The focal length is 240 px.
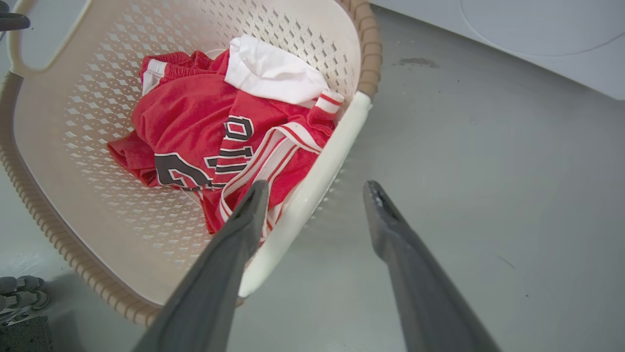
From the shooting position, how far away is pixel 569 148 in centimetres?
25.1

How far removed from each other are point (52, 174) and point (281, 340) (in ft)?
0.927

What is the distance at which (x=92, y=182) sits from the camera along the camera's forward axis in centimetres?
23.7

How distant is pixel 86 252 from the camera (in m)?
0.160

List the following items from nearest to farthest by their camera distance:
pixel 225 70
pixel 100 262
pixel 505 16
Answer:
pixel 100 262 → pixel 505 16 → pixel 225 70

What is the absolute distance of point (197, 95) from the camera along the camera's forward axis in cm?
26.7

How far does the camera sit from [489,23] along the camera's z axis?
22.5 centimetres

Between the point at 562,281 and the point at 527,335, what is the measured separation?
66 mm

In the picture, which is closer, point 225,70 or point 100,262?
point 100,262

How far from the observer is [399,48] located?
302 millimetres

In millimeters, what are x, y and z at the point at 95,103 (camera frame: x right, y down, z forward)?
(-266, -87, 290)

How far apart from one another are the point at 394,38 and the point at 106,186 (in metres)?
0.374

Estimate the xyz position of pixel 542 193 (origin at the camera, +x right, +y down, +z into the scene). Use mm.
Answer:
(252, 22, 251)

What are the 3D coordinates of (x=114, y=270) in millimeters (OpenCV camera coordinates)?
(-135, 66, 161)

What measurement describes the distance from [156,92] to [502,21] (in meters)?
0.362

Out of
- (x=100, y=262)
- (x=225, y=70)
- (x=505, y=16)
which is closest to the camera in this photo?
(x=100, y=262)

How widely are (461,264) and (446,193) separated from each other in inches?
3.05

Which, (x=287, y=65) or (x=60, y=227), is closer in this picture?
(x=60, y=227)

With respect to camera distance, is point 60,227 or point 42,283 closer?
point 60,227

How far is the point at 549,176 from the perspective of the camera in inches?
9.93

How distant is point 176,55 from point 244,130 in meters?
0.160

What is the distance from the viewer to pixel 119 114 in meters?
0.313

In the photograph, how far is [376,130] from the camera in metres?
0.293
